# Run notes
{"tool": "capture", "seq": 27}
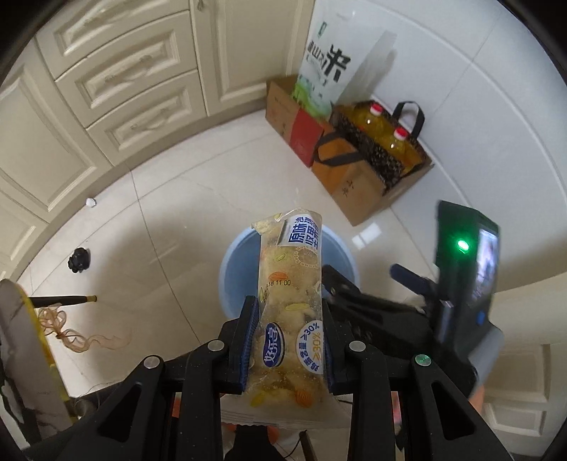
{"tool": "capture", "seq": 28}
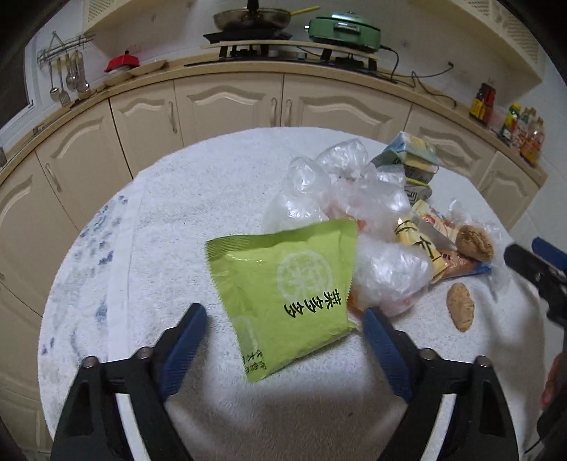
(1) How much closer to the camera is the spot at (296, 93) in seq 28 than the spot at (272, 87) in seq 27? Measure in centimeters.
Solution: 10.0 centimeters
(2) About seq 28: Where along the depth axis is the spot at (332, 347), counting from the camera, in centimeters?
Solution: 11.5 centimeters
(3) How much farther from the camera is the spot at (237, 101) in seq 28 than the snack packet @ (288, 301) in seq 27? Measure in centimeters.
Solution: 52.1 centimeters
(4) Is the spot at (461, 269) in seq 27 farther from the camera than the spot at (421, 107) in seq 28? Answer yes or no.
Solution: no
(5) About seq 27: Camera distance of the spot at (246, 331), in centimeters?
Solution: 9.1 centimeters
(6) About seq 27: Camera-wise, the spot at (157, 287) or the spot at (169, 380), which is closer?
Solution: the spot at (169, 380)
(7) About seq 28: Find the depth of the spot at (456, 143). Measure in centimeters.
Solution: 56.3 centimeters
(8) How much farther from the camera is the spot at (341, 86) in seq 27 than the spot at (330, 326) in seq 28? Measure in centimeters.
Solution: 36.6 centimeters
